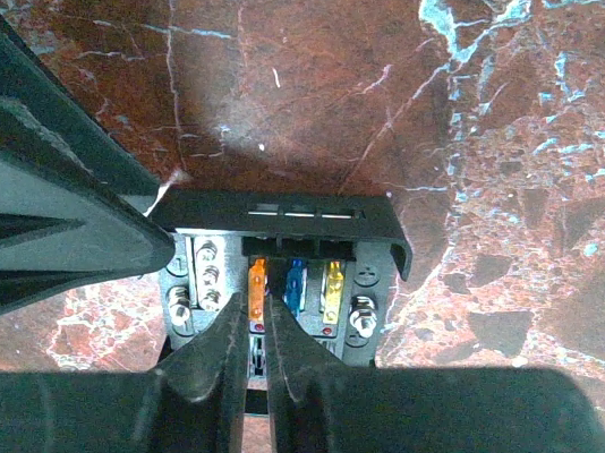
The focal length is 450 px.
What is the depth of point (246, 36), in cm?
13.7
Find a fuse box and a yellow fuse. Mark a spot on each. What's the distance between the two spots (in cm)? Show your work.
Fuse box: at (323, 254), depth ~ 14.2 cm
Yellow fuse: at (333, 283), depth ~ 14.5 cm
Difference across the image ~ 1.0 cm
Depth difference = 14.5 - 14.2 = 0.3 cm
Distance = sqrt(difference across the image**2 + depth difference**2) = sqrt(1.0**2 + 0.3**2) = 1.0 cm
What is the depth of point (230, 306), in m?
0.128
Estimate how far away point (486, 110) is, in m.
0.141
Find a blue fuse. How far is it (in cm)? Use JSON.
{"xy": [296, 291], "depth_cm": 14.8}
